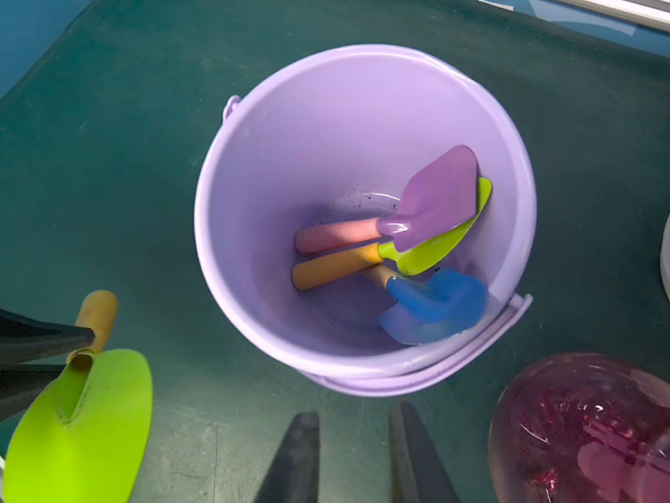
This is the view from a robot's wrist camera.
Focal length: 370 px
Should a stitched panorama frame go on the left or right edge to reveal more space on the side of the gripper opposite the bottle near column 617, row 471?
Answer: Left
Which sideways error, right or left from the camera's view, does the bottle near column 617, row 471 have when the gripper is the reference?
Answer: Right
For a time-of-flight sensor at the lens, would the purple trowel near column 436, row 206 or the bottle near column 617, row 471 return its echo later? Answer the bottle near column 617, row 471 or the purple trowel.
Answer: The purple trowel
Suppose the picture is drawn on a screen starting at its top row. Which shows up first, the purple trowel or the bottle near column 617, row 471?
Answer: The purple trowel
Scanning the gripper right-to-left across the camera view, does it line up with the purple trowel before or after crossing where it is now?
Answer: Before
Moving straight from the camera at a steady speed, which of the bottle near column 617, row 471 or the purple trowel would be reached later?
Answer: The purple trowel
